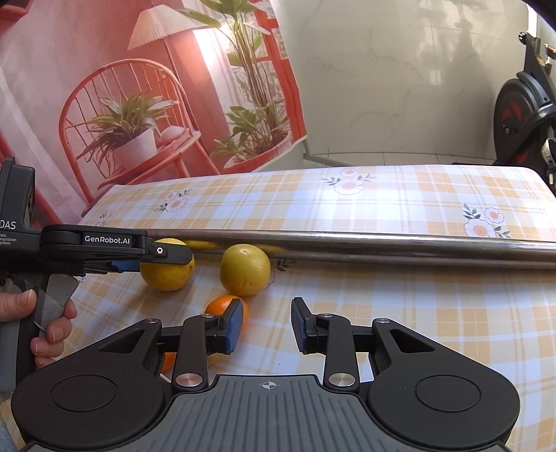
The camera's distance to pixel column 427, row 167 is greater than its distance to pixel column 371, row 303 by 10.3 cm.
The camera's distance to pixel column 196, row 88 is greater than its distance to pixel column 94, row 249 by 56.0 cm.
The camera's distance to pixel column 296, row 29 is greater than its distance to pixel column 258, row 312 by 62.8 cm.
The distance between the lens and pixel column 399, row 39 is 74.4 cm.
